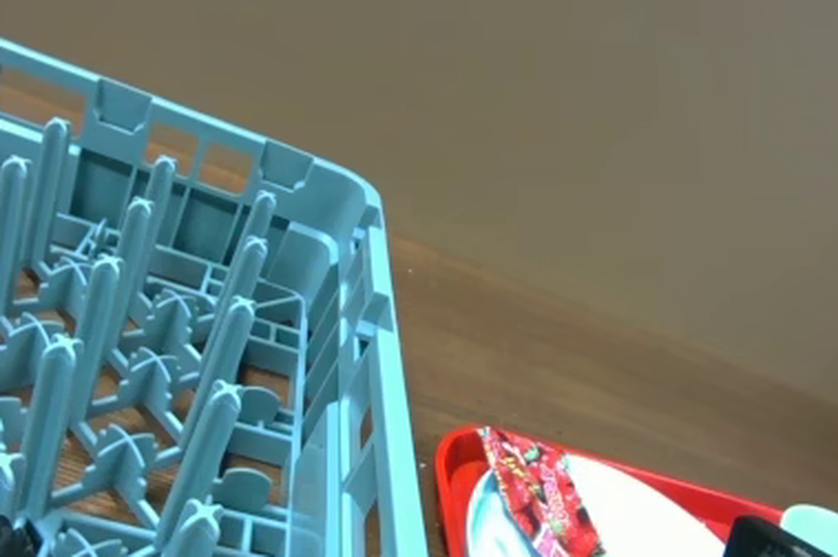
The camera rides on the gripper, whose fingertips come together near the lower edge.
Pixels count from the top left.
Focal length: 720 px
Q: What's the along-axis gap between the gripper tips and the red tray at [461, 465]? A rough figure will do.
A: Along the tool axis, the red tray at [461, 465] sits beyond the tool tip by 24 cm.
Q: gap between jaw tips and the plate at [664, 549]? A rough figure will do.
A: The straight-line distance between the gripper tips and the plate at [664, 549] is 33 cm.
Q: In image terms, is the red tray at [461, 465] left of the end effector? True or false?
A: False
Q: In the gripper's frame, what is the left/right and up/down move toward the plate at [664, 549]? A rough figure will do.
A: The alignment correction needed for the plate at [664, 549] in the end effector's frame is 15 cm to the right and 21 cm down.
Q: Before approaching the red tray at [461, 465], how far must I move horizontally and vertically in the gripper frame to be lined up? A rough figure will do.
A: To line the gripper up with the red tray at [461, 465] in its own frame, it should move 4 cm to the right and 18 cm down.
